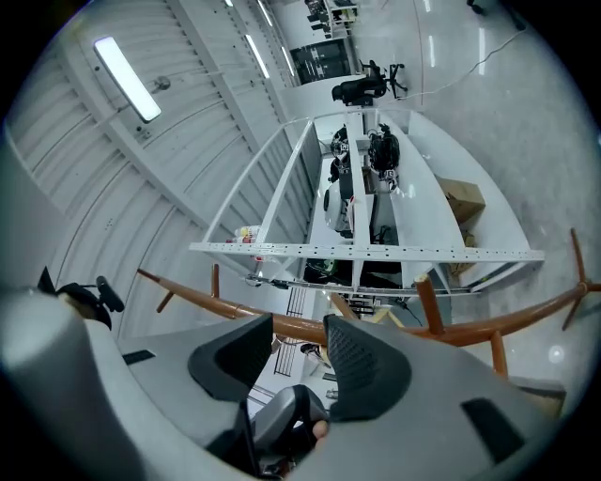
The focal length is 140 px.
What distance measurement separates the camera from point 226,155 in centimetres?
199.8

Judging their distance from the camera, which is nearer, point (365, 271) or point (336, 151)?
point (336, 151)

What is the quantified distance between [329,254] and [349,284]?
1.20 m

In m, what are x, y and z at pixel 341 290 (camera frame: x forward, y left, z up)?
(0.937, -0.288, -0.339)

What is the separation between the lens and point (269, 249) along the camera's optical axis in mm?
576

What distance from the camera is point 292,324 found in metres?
0.19

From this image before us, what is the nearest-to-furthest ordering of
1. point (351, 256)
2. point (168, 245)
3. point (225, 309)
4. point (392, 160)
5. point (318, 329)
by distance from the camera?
point (318, 329) < point (225, 309) < point (351, 256) < point (392, 160) < point (168, 245)

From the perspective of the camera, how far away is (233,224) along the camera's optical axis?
1.01m

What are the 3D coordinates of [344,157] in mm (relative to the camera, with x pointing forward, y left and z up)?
(1019, -357, 681)

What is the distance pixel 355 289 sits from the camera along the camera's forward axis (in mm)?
897

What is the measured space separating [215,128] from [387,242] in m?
3.47

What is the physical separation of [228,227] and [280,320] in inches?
36.79

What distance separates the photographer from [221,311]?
241 mm

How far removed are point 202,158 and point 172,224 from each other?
101.0cm

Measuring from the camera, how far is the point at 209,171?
1752 millimetres

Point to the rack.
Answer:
[470,332]

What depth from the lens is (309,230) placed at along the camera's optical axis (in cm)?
130.1

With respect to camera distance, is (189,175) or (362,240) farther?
(189,175)
